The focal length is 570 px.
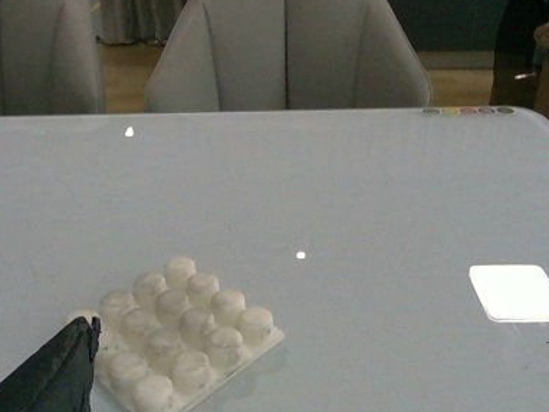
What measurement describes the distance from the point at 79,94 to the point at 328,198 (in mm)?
496

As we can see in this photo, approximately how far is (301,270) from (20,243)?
0.950 feet

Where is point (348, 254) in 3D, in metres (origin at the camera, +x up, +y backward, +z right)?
(-0.048, -0.570, 0.073)

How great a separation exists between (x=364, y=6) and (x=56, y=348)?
0.978 metres

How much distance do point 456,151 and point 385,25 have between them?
1.009ft

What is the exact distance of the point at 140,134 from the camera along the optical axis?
0.818 m

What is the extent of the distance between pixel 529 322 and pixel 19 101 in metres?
0.894

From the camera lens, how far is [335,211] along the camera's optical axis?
64.0 centimetres

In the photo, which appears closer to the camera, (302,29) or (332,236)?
(332,236)

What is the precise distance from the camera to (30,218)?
0.626 metres

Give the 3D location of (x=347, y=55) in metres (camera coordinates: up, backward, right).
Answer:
(0.261, -0.986, 0.125)

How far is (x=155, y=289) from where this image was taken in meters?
0.507

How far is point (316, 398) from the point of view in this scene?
16.41 inches

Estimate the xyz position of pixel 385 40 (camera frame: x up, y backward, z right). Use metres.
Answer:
(0.277, -0.954, 0.186)

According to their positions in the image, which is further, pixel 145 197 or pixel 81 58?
pixel 81 58

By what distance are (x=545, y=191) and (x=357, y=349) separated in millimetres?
358

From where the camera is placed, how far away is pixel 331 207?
64.6 centimetres

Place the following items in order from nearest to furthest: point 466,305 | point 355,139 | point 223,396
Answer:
point 223,396 < point 466,305 < point 355,139

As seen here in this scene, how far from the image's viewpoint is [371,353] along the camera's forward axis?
0.455m

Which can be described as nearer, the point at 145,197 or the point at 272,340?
the point at 272,340

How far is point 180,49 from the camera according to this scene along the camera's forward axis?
94.8 cm

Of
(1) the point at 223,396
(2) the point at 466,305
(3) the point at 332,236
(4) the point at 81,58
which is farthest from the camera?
(4) the point at 81,58

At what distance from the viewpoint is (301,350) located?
455 millimetres
